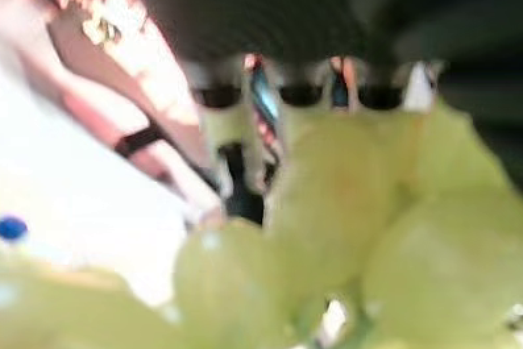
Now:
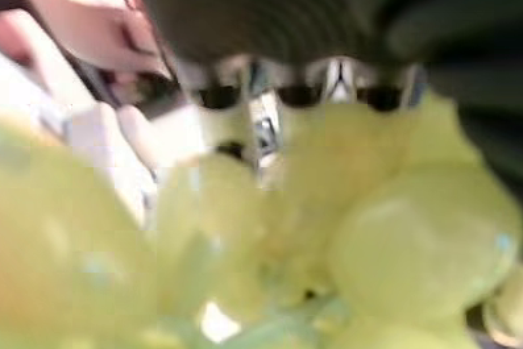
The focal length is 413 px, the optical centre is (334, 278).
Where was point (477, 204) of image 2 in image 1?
moved
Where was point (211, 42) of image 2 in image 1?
on the gripper
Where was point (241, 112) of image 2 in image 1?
on the gripper
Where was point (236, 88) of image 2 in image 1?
on the gripper
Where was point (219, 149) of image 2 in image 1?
on the gripper
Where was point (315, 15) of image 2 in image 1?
on the gripper
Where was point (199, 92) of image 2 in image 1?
on the gripper
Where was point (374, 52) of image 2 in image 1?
on the gripper
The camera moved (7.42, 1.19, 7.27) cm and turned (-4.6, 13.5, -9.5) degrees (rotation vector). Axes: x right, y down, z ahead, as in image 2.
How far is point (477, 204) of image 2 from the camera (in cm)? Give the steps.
Same point in image 1: it moved, so can't triangulate
Depth by eye ≈ 6.7 cm
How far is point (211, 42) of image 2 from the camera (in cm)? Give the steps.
Same point in image 1: it moves with the camera, so can't triangulate
Depth by eye ≈ 7.5 cm
